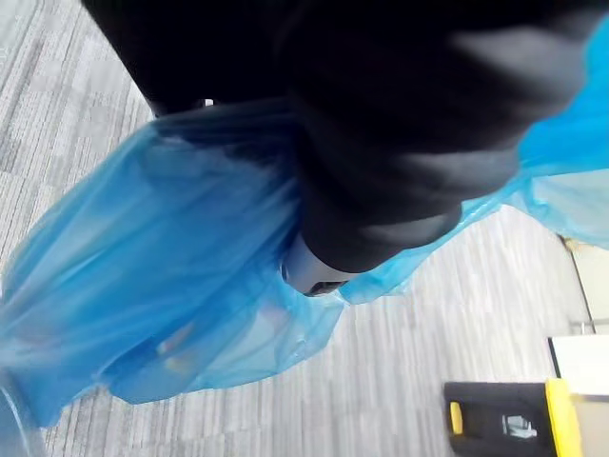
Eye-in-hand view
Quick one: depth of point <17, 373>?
Maybe 105 mm.
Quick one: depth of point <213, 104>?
Maybe 91 mm.
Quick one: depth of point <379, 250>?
Maybe 84 mm.
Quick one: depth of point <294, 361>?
Maybe 158 mm.
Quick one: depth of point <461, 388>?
Maybe 1460 mm.
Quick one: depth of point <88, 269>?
Maybe 86 mm.
